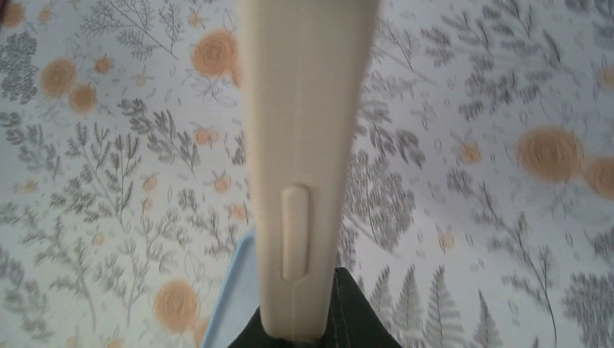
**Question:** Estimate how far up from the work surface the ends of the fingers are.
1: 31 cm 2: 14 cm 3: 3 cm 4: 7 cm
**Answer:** 2: 14 cm

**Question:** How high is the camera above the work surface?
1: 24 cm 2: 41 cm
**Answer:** 1: 24 cm

